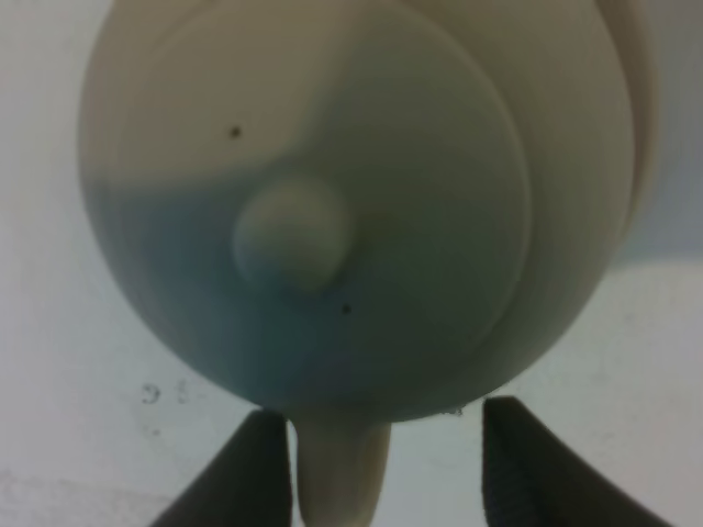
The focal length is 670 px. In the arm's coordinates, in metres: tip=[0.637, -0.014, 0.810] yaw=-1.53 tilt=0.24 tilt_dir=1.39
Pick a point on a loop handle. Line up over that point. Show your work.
Loop handle: at (341, 471)
Where the gripper would land: (367, 430)
Offset right in the image ≈ -0.002 m
Offset up in the image ≈ 0.000 m
Image right, in the arm's axes = (cos(yaw), sin(yaw)) = (cos(-1.53), sin(-1.53)) = (0.041, -0.999)
Image up, in the arm's axes = (-sin(yaw), cos(yaw)) = (0.999, 0.041)
Move = offset right × image right + offset up × image up = -0.002 × (0.041, -0.999) + 0.000 × (0.999, 0.041) = (0.000, 0.002) m
Goal = tip + move = (0.637, -0.014) + (0.000, 0.002) = (0.637, -0.012) m
Distance to move = √(0.000² + 0.002²) = 0.002 m
Lined up already (within 0.02 m)? 0.002 < 0.02, so yes
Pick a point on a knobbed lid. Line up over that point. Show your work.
Knobbed lid: at (291, 237)
Where the gripper would land: (367, 430)
Offset right in the image ≈ -0.006 m
Offset up in the image ≈ 0.043 m
Image right, in the arm's axes = (cos(yaw), sin(yaw)) = (cos(-1.53), sin(-1.53)) = (0.041, -0.999)
Image up, in the arm's axes = (-sin(yaw), cos(yaw)) = (0.999, 0.041)
Move = offset right × image right + offset up × image up = -0.006 × (0.041, -0.999) + 0.043 × (0.999, 0.041) = (0.043, 0.008) m
Goal = tip + move = (0.637, -0.014) + (0.043, 0.008) = (0.680, -0.006) m
Distance to move = √(0.043² + 0.008²) = 0.044 m
Lined up already (within 0.02 m)? 0.044 ≥ 0.02, so no
